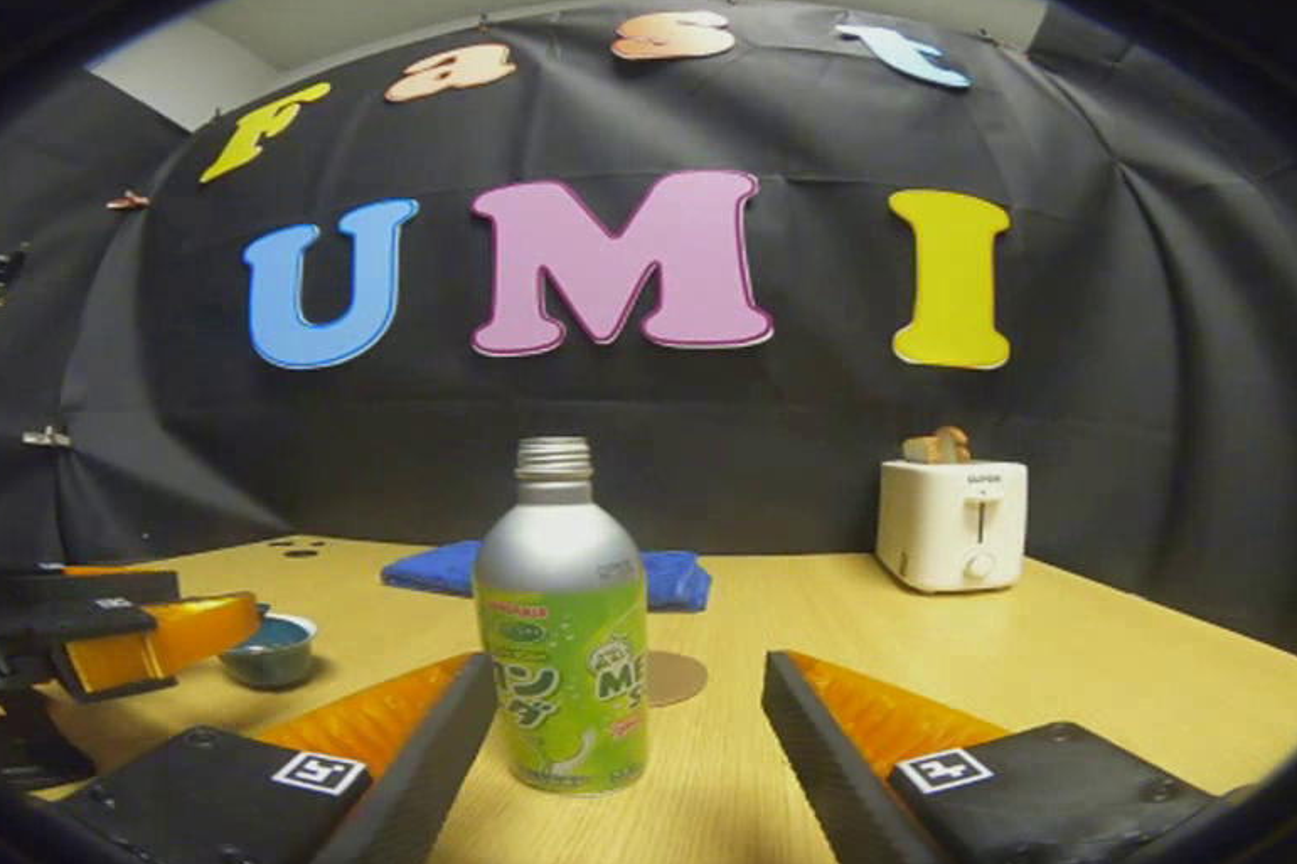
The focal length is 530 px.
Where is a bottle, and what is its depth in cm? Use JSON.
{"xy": [555, 585], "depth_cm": 18.0}
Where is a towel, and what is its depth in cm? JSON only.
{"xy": [435, 573], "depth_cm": 56.0}
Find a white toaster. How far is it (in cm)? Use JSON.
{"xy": [952, 506], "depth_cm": 44.5}
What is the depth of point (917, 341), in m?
0.583
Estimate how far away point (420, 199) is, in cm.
60.7
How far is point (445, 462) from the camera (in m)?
0.698
